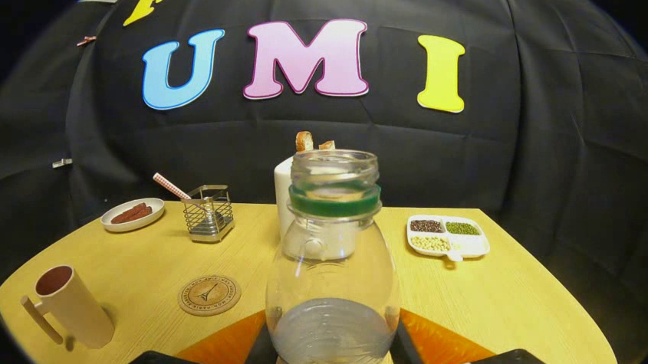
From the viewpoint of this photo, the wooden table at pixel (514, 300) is 0.226 m away.
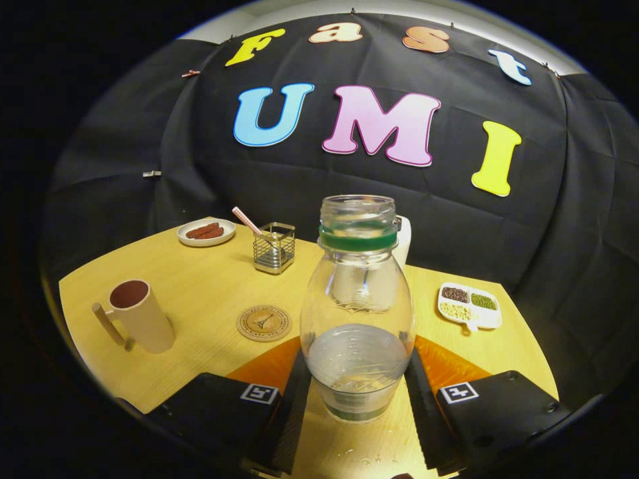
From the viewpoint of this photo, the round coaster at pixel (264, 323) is 0.324 m away.
